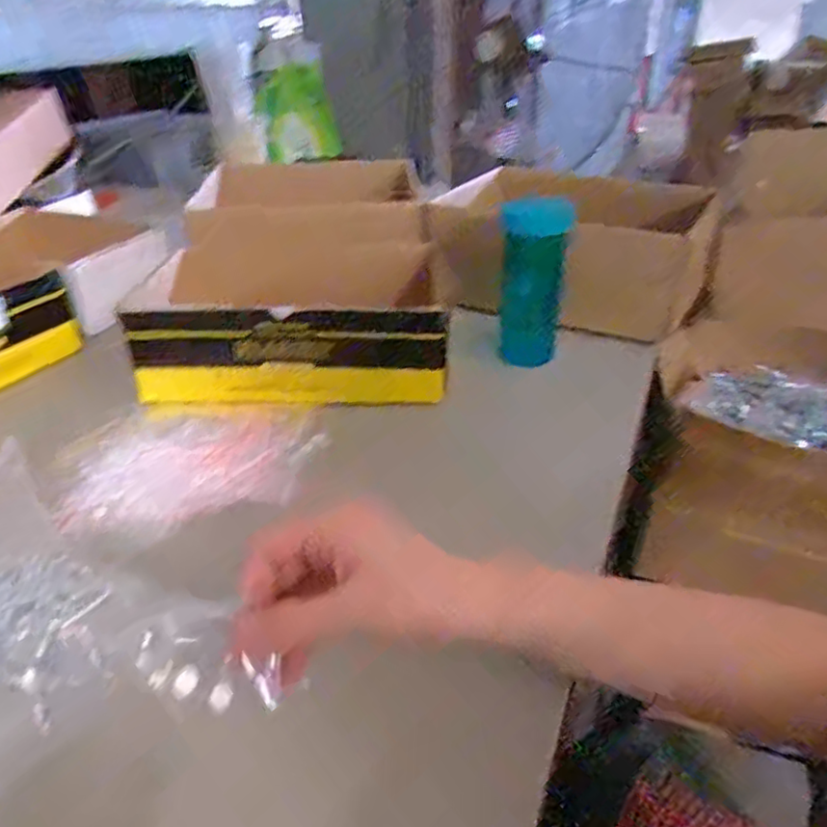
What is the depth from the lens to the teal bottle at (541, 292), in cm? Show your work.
Edge pixels: (537, 196), (533, 368)
Real span across the view ≈ 18.3 cm
Span in pixels = √((537 − 533)² + (368 − 196)²) = 172 px
Focal length ≈ 650 px
Depth = focal length × real span / span in pixels = 650 × 18.3 / 172 = 69.2 cm
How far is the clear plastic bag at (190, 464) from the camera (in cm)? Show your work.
Edge pixels: (64, 452), (321, 447)
Real span across the view ≈ 22.2 cm
Span in pixels = √((321 − 64)² + (452 − 447)²) = 257 px
Depth = focal length × real span / span in pixels = 650 × 22.2 / 257 = 56.1 cm
